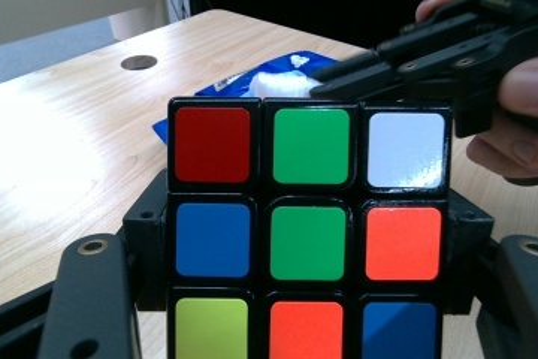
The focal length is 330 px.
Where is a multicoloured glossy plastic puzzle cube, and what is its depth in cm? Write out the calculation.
Location: (308, 178)
Edge pixels: (166, 227), (444, 233)
Size in pixels = sqrt((444 - 166)^2 + (233 - 227)^2) = 278 px
Physical size: about 6.2 cm
Distance = focal length * physical size / size in pixels = 330 * 6.2 / 278 = 7.4 cm
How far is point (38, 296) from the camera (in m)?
0.068
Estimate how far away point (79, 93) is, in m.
0.386
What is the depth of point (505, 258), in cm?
6.6
